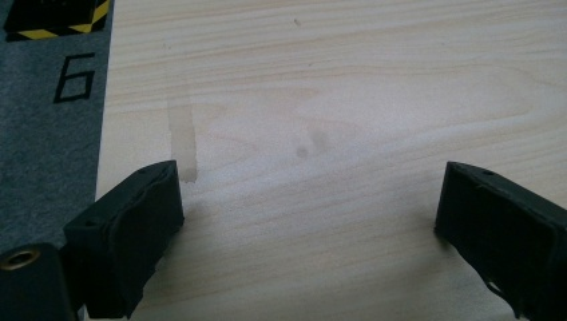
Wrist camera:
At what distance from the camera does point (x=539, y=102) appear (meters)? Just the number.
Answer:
0.121
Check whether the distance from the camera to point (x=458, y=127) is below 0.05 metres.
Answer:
No
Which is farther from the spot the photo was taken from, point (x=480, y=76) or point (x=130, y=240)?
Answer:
point (x=480, y=76)
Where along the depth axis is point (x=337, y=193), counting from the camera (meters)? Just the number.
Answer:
0.103
